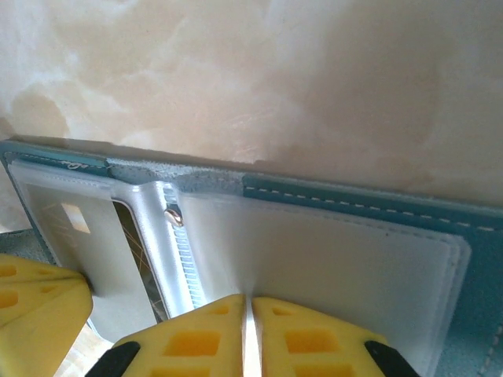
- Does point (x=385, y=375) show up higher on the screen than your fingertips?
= No
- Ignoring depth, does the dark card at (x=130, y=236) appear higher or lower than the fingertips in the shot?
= Higher
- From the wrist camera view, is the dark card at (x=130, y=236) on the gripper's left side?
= Yes
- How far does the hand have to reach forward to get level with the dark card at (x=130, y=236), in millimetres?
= 13
